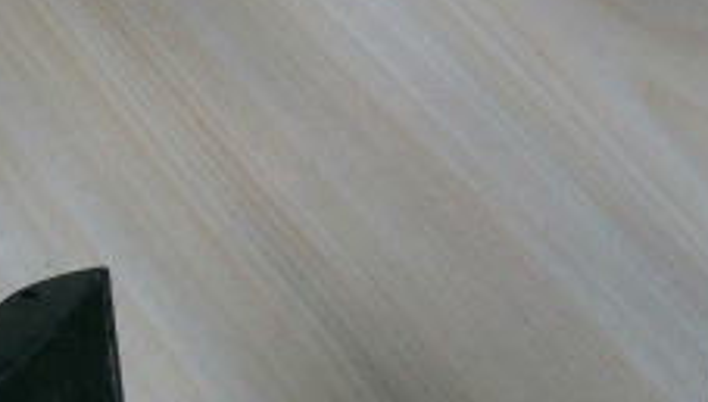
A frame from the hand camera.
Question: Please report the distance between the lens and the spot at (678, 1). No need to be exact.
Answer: 18 centimetres

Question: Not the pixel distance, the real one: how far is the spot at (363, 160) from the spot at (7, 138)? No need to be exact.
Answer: 9 centimetres

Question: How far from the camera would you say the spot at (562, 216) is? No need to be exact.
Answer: 17 centimetres

